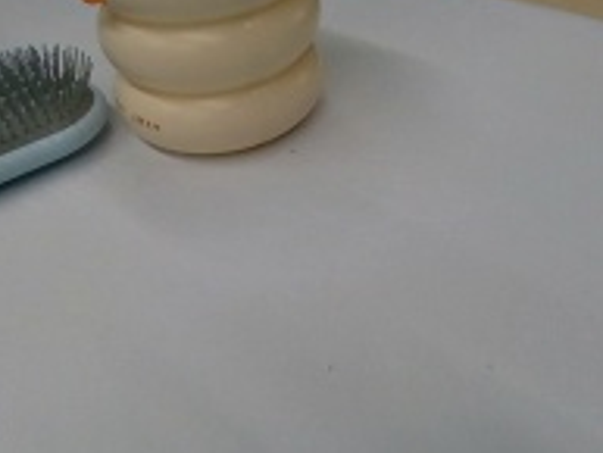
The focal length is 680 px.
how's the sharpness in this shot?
Soft and a bit blurry.
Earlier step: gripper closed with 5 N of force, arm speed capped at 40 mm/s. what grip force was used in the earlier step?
The gripper closed with 5 N.
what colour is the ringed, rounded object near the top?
It's cream.
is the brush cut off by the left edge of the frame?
Yes, the brush runs out of frame on the left.
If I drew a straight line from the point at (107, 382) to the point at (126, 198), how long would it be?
About 100mm
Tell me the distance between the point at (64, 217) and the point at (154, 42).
About 86mm
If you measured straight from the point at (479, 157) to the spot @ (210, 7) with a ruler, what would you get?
About 132mm
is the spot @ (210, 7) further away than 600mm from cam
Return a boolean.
False
